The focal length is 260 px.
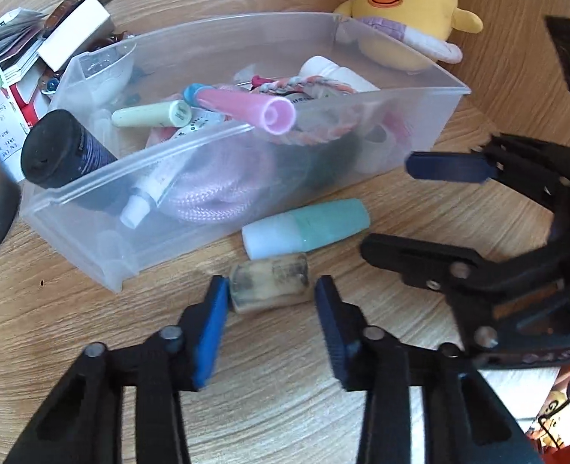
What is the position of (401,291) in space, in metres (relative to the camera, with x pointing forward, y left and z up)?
(0.135, -0.066, -0.034)

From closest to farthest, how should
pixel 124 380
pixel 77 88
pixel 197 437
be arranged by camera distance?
1. pixel 124 380
2. pixel 197 437
3. pixel 77 88

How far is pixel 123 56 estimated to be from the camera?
0.141 m

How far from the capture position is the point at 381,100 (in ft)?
0.339

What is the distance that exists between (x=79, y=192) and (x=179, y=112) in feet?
0.258

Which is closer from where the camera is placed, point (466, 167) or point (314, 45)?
point (466, 167)

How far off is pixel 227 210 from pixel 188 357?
7.2cm

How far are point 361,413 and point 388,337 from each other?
0.058 m

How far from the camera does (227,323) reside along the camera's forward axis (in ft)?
0.392

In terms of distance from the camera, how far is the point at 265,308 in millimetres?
122

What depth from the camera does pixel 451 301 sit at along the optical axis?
0.078 metres

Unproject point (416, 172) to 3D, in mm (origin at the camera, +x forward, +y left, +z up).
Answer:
(150, -84, 36)

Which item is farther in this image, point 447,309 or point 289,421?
point 447,309

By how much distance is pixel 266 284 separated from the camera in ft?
0.396

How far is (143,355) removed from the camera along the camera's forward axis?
6.4 cm

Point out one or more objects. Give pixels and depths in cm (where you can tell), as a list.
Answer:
- black tube (59, 150): 5.3 cm
- small grubby beige eraser-like block (269, 288): 12.0 cm
- clear plastic bin (402, 105)

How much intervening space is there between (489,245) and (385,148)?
11.3 centimetres

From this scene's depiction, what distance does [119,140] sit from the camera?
175mm
